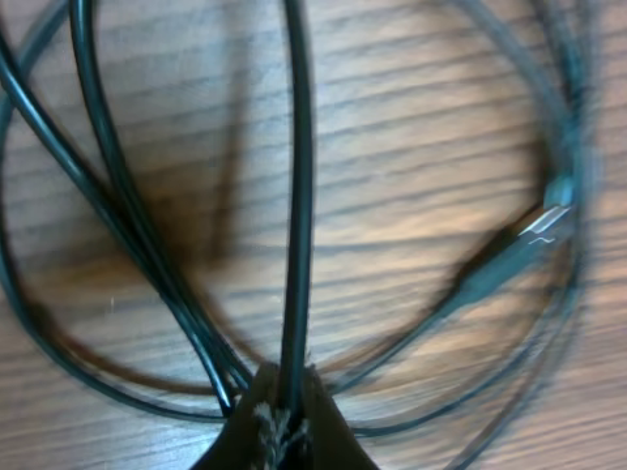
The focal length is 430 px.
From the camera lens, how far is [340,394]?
0.136 m

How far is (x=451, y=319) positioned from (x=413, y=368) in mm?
21

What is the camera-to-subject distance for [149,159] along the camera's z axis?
0.109 meters

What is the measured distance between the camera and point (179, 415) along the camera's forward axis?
4.85 inches

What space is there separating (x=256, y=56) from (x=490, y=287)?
0.102 metres

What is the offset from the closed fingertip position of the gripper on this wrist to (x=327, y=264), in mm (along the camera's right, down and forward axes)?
(9, -25, 32)

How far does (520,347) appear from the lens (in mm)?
152

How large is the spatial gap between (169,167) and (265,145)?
0.087ft

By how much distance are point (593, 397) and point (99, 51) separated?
203mm

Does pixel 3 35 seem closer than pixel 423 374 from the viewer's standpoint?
Yes

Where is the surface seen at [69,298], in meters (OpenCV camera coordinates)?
(-0.065, 0.017, 0.110)

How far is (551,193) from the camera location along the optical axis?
144mm

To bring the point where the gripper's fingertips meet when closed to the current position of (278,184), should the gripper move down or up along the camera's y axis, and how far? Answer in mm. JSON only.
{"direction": "up", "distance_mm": 48}

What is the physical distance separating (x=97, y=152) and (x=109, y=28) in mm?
31

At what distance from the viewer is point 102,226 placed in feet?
0.357

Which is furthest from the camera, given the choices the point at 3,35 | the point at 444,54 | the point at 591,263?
the point at 591,263

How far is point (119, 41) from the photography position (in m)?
0.103

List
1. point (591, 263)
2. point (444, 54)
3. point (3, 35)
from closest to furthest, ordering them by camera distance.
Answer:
point (3, 35) → point (444, 54) → point (591, 263)

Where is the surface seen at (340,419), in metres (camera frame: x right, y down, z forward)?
(0.004, 0.030, 0.068)

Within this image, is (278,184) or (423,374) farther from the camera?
(423,374)

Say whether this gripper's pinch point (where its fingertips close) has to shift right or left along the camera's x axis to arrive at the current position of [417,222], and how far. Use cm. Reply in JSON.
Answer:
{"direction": "right", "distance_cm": 3.7}

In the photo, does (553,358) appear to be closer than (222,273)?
No

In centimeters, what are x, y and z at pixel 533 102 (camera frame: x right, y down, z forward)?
(6.9, -4.2, 13.6)

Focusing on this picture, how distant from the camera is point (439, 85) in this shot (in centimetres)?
12.7

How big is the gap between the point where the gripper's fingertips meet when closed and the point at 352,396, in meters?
0.050

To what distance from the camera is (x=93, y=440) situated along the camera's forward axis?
0.118m

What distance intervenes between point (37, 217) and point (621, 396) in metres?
0.212
